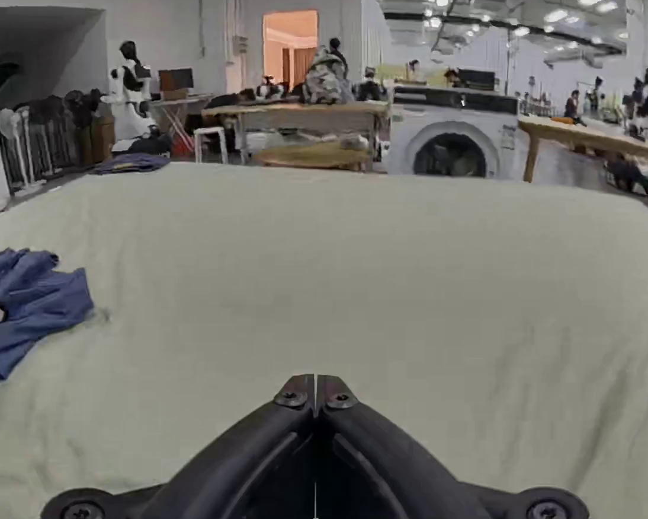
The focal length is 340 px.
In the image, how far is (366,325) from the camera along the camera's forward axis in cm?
40.5

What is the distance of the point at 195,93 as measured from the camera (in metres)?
5.508

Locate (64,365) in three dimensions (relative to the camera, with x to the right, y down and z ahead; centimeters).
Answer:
(-30.7, 13.5, 31.3)

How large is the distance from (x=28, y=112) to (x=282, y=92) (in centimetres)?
331.6

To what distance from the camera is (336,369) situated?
0.344m

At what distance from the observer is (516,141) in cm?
130.4

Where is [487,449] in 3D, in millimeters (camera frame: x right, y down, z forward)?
(145, 171, 250)

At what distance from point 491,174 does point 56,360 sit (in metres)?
1.641

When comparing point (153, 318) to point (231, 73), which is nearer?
point (153, 318)

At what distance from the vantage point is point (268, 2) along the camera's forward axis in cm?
522.0

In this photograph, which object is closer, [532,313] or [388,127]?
[532,313]

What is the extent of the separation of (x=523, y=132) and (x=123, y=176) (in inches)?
67.14

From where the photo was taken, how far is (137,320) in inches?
15.64

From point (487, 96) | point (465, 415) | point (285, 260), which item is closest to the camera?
point (465, 415)

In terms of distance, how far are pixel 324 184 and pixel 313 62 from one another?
1.101 m

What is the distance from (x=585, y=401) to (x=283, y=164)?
1.686 metres

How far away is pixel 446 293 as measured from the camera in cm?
45.9

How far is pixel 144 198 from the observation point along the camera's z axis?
2.612 ft

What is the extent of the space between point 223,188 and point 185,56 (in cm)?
597.4

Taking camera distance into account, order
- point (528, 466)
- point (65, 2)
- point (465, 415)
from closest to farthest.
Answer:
point (528, 466) → point (465, 415) → point (65, 2)

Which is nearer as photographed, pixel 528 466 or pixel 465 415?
pixel 528 466

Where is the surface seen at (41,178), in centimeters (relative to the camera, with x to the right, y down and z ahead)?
(-378.5, -99.6, 335.6)

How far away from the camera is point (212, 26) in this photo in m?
4.978
